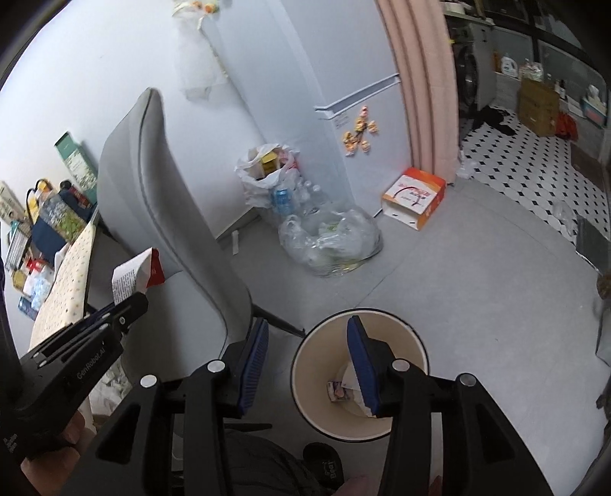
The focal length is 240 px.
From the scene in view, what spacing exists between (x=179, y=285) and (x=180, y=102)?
2.610 feet

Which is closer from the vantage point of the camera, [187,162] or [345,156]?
[345,156]

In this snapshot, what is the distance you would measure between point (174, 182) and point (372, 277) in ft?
2.519

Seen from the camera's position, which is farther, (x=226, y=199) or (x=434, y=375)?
(x=226, y=199)

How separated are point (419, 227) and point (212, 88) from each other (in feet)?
3.645

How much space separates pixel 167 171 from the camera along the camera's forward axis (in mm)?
290

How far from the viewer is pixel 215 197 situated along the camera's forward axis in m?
1.132

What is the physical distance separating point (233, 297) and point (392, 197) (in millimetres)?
794

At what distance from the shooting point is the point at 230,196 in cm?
118.2

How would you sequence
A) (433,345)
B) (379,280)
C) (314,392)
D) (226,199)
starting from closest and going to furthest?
(314,392), (433,345), (379,280), (226,199)

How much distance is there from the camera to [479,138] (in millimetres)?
1127

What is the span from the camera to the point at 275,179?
86.1 cm

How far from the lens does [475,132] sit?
3.844ft

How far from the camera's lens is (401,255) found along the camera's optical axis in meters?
0.895

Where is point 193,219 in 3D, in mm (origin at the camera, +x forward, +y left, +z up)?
(356, 187, 71)

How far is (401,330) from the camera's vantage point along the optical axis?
0.381 metres

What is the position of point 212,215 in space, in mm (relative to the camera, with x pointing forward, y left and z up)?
(1177, 496, 249)

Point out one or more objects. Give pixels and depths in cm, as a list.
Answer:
- bin (316, 381): 46.8 cm
- white fridge (343, 95): 59.4 cm
